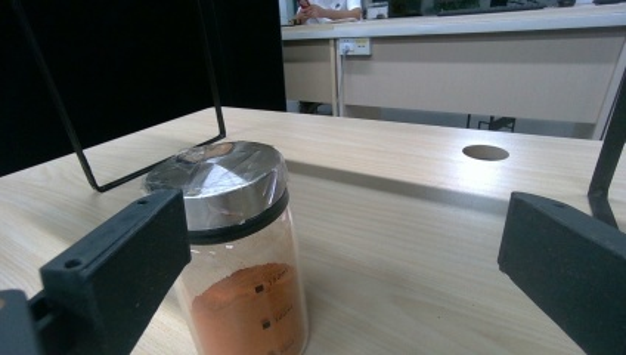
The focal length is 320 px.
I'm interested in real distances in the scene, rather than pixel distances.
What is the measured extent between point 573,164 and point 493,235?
0.648ft

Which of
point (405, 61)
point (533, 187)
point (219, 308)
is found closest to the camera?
point (219, 308)

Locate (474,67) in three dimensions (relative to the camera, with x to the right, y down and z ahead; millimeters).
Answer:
(747, -509, 1475)

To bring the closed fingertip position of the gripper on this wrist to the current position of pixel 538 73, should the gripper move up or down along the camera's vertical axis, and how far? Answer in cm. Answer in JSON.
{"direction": "up", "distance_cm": 45.2}

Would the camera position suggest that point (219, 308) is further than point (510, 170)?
No

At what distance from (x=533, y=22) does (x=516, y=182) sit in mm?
1314

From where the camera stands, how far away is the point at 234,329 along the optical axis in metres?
0.147

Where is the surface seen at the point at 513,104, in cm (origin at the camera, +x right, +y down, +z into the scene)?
(91.2, -33.4, 145.4)

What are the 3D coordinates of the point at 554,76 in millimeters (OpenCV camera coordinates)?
(1011, -424, 1334)

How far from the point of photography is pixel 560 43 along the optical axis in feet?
4.218

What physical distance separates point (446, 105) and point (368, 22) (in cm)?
61.5

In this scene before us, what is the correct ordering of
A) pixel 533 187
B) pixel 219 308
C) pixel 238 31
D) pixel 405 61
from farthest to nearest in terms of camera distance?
pixel 405 61 → pixel 238 31 → pixel 533 187 → pixel 219 308

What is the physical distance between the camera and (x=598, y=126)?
4.316 ft

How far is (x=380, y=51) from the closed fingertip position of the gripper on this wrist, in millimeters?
1704

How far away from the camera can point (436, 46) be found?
1516 millimetres

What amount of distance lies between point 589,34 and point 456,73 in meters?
0.483

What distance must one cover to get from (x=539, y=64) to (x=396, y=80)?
61.8cm

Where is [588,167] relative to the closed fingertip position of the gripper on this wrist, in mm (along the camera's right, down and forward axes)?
(300, -17, 245)

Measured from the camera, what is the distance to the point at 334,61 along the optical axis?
175.1cm

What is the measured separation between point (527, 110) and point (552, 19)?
1.198 feet

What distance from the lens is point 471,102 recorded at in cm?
154.5

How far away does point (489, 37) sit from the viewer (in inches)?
54.98

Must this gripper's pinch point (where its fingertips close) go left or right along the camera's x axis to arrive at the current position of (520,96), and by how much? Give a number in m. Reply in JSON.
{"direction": "right", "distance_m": 0.920}

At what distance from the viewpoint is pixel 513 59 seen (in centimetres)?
138.7

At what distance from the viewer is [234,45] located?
1224 mm

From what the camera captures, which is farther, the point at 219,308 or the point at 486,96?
the point at 486,96

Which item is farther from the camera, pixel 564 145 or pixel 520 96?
pixel 520 96
